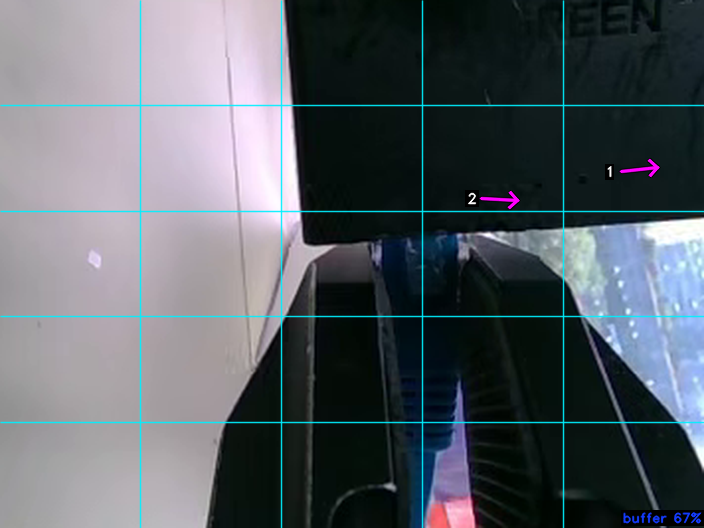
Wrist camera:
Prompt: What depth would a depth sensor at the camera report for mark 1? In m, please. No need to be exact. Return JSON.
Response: {"estimate_m": 0.08}

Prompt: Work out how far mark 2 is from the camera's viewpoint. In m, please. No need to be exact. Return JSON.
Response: {"estimate_m": 0.08}

